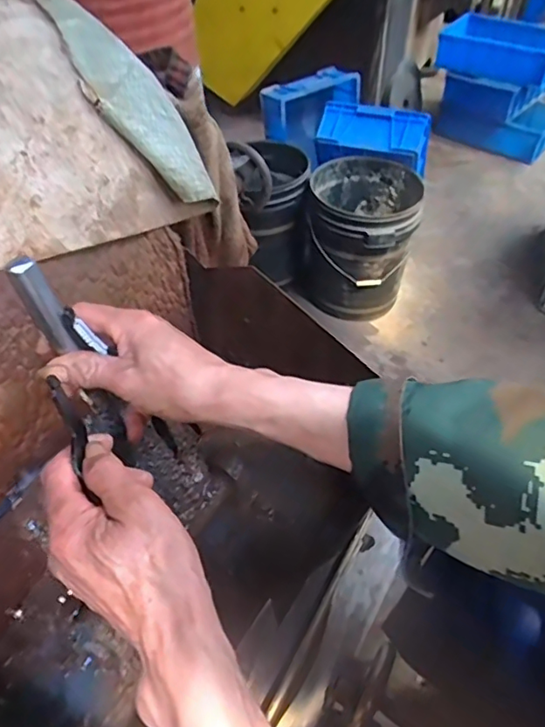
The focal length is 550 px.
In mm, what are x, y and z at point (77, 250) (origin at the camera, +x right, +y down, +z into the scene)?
(-166, -96, 470)

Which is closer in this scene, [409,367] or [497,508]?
[497,508]

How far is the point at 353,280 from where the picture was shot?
179.6cm

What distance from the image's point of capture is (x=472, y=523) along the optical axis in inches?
12.32

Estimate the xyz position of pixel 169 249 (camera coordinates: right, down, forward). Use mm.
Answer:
(-108, -119, 575)

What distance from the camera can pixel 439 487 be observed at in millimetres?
316

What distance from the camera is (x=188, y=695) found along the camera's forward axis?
0.260 metres

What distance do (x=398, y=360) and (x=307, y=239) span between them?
0.497 m

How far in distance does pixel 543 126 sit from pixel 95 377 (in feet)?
8.508

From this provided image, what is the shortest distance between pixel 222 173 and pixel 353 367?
0.303 metres

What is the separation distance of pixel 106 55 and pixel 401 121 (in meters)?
1.531

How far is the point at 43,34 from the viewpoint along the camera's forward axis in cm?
48.8

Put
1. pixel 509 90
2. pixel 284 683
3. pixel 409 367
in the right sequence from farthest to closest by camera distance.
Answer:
1. pixel 509 90
2. pixel 409 367
3. pixel 284 683

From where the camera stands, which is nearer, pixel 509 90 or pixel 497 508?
pixel 497 508

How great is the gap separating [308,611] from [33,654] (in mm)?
298

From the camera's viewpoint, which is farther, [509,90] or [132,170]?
[509,90]

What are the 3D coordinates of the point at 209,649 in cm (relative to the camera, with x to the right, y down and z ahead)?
(-3.1, 14.1, 27.1)

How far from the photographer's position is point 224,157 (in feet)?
2.183

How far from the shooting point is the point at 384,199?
6.402 ft

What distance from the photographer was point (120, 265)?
52.1 cm

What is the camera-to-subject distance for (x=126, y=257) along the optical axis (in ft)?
1.726

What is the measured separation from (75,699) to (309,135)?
2233 mm

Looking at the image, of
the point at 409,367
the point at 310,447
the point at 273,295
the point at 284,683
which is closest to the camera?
the point at 310,447
